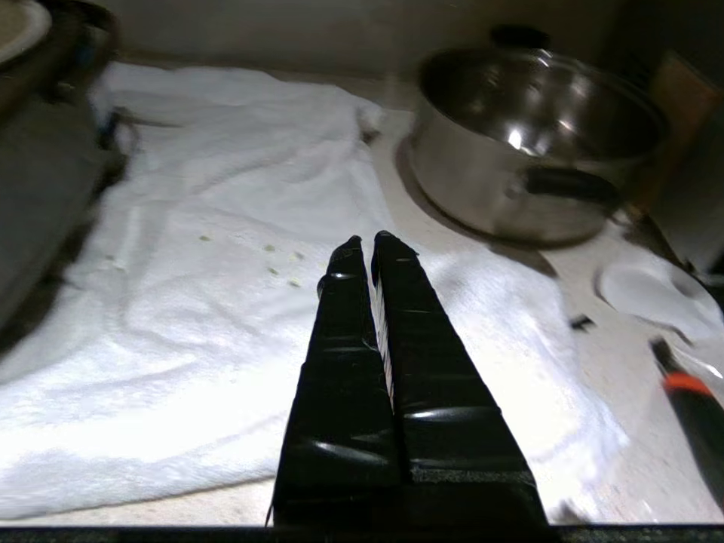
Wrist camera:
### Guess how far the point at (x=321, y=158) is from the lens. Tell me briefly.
Somewhere near 55.1 cm.

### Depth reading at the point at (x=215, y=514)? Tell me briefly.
Approximately 29.0 cm.

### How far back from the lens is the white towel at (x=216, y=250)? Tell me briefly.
43.2 cm or so.

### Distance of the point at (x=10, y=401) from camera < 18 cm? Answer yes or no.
no

